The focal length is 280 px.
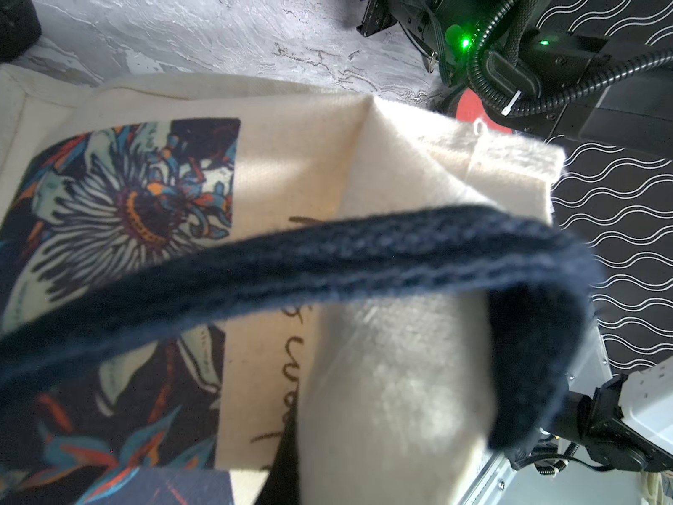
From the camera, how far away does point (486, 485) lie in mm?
391

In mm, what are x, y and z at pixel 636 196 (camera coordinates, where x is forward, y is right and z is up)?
(527, 533, 94)

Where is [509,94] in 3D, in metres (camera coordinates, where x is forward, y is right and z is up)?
(0.247, 0.149, 0.128)

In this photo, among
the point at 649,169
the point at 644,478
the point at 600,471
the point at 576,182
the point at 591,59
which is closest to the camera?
the point at 591,59

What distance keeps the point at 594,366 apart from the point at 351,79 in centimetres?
69.5

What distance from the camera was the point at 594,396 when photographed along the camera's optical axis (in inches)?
16.19

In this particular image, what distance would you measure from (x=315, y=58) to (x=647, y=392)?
0.52 m

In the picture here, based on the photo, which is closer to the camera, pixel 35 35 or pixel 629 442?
pixel 35 35

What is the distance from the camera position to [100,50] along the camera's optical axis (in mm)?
205

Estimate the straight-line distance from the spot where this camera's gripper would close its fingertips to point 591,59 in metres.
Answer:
0.29

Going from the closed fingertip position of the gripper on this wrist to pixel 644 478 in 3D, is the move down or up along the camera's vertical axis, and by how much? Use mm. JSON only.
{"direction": "down", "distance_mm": 186}

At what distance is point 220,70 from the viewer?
25.3 cm

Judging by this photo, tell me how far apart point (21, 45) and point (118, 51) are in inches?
2.27

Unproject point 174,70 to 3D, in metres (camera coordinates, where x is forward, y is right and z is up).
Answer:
(0.232, -0.141, 0.148)

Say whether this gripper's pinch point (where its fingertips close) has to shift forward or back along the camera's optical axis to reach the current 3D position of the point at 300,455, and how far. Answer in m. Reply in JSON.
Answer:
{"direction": "back", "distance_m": 0.033}

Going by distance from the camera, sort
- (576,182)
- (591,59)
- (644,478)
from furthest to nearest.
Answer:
(576,182), (644,478), (591,59)

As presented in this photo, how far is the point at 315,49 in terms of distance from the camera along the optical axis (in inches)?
12.34

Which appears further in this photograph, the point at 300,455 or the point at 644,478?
the point at 644,478

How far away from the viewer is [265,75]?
278mm

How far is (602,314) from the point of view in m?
0.63

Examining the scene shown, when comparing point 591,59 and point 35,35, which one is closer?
point 35,35

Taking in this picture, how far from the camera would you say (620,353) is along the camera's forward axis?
2.042 ft

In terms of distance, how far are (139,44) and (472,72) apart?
0.29m

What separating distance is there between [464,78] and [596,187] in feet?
1.58

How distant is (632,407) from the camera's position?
1.137 feet

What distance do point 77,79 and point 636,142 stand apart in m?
0.43

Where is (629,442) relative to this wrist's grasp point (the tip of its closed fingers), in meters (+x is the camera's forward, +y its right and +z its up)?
(0.261, 0.348, -0.161)
